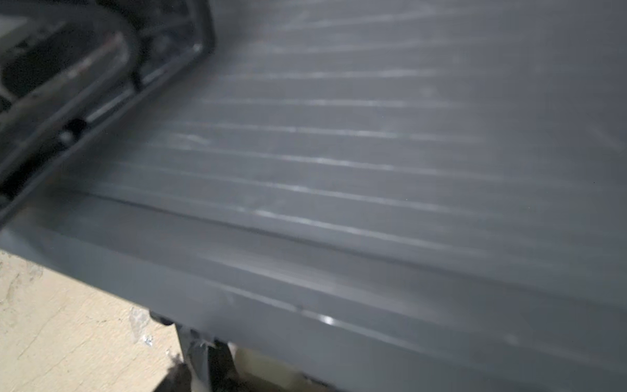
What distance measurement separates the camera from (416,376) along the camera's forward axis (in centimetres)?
5.4

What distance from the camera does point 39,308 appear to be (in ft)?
0.764

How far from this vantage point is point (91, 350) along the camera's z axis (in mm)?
207

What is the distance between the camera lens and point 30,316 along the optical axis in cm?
23.4

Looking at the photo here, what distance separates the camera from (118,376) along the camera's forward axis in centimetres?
19.6

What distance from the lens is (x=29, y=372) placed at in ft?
0.730

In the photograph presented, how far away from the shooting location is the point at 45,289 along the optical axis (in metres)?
0.235

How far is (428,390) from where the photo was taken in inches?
2.12
